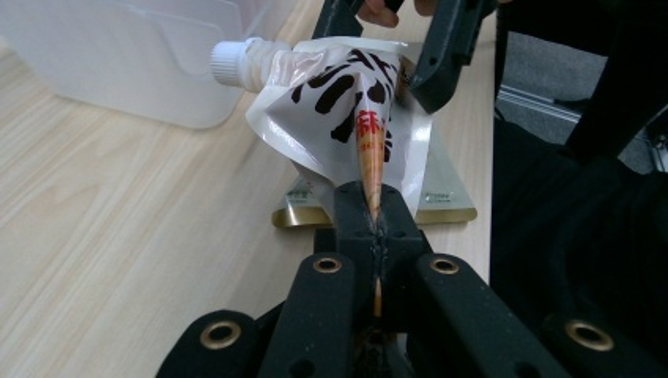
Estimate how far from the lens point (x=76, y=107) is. 23.1 centimetres
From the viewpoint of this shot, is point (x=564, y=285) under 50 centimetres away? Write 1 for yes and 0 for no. 1
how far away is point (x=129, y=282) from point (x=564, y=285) 28.2 centimetres
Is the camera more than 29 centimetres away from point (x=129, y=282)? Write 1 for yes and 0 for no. 0
